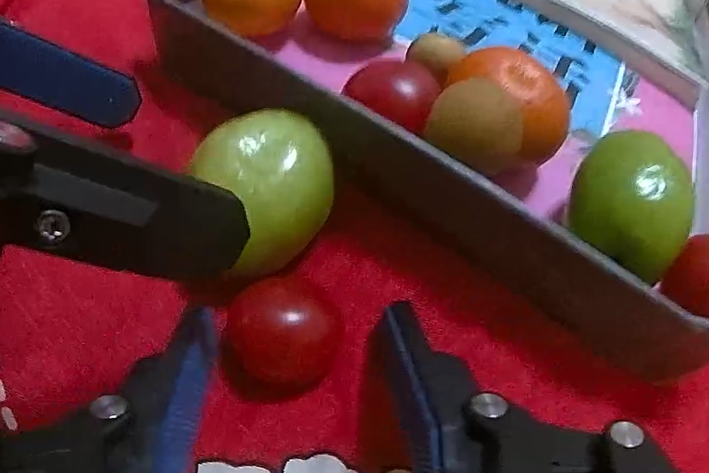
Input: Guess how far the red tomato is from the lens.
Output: The estimated depth of the red tomato from the camera is 4.3 inches.
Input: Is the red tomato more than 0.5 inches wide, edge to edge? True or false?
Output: true
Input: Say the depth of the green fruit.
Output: The camera's distance to the green fruit comes out to 4.6 inches.
